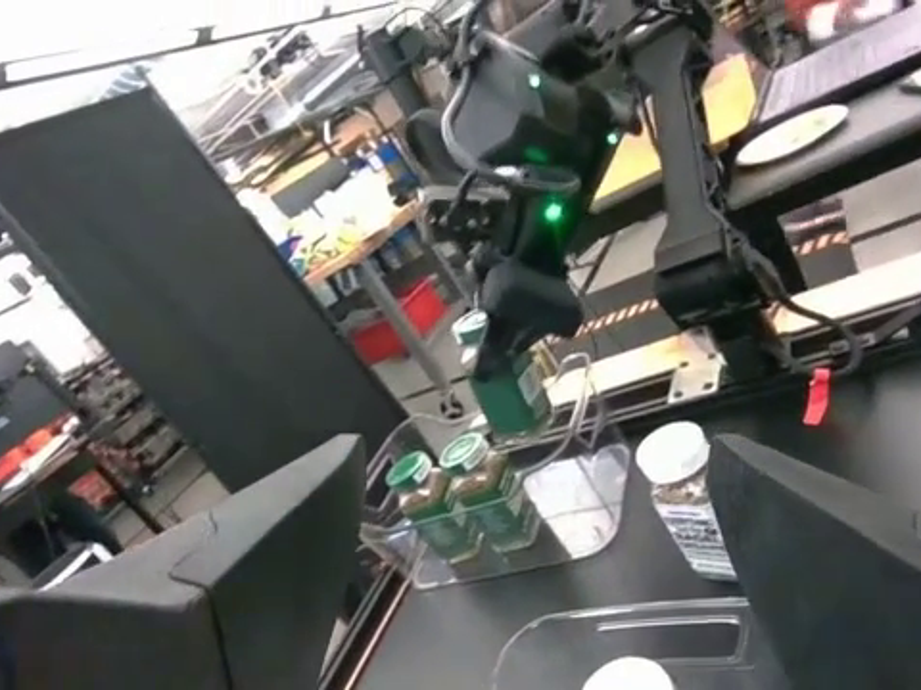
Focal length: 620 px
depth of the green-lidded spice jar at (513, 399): 0.48 m.
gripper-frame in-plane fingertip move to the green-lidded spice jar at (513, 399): Right: 0.01 m / down: 0.14 m.
